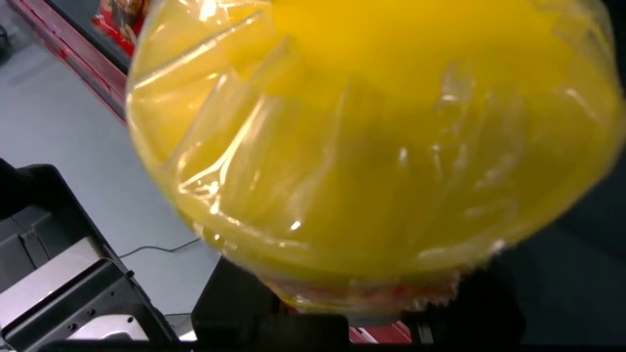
The photo places point 35,275 at a depth of 46.0 cm.
The estimated depth of point 56,312 from the camera is 44.3 cm.
Point 596,218 sits 25.6 cm from the camera.
Along the optical axis, point 120,76 is offset behind point 549,241 by 17.9 cm.
The depth of point 112,169 is 145.0 cm.
The camera sees point 133,257 at a depth of 128.1 cm.
